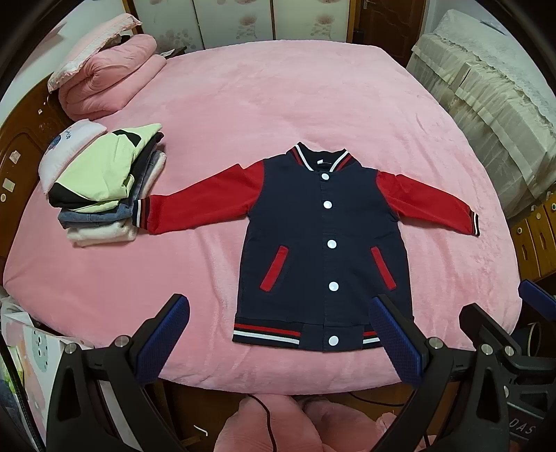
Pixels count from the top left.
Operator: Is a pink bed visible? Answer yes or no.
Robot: Yes
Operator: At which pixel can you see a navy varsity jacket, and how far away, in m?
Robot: column 324, row 244, 0.372 m
